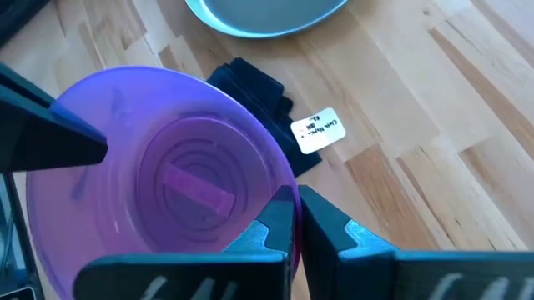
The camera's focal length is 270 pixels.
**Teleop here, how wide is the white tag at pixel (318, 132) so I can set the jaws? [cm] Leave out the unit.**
3.5

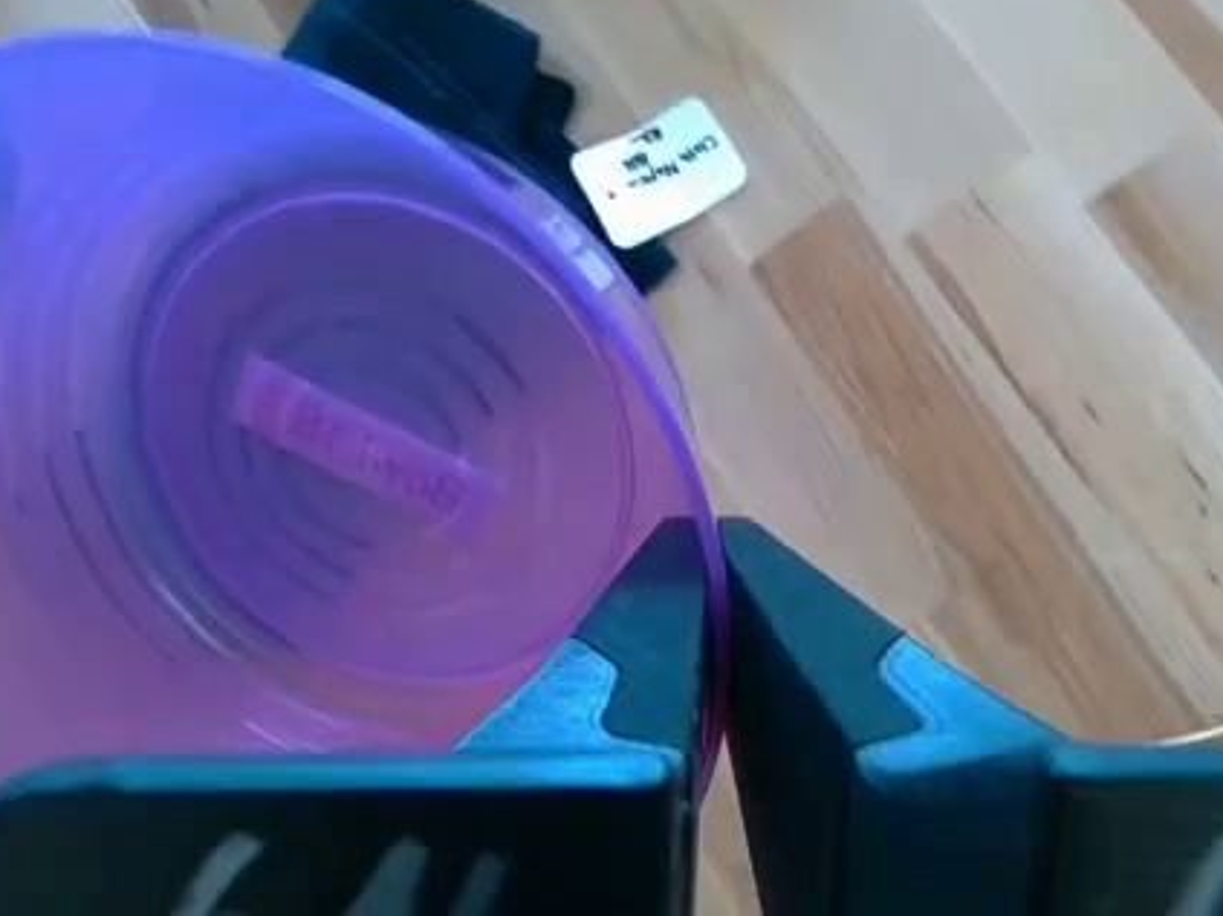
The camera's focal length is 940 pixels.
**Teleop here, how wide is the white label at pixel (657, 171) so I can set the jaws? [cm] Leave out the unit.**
3.5

